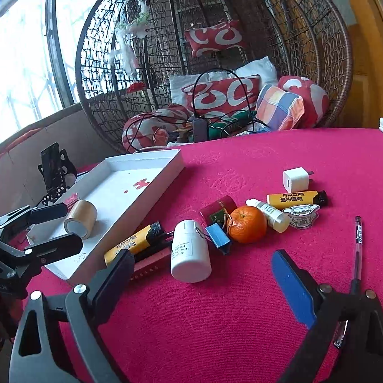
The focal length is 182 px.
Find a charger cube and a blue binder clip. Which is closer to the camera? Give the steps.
Charger cube: at (296, 178), depth ~ 20.9 cm
Blue binder clip: at (219, 237), depth ~ 17.7 cm
Compare the depths: 17.7 < 20.9
Closer: blue binder clip
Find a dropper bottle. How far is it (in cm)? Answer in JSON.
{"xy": [271, 215], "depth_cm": 18.2}
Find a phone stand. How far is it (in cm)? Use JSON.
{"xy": [69, 167], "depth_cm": 43.0}
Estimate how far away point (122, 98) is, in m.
0.67
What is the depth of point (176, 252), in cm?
15.6
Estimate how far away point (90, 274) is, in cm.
16.6
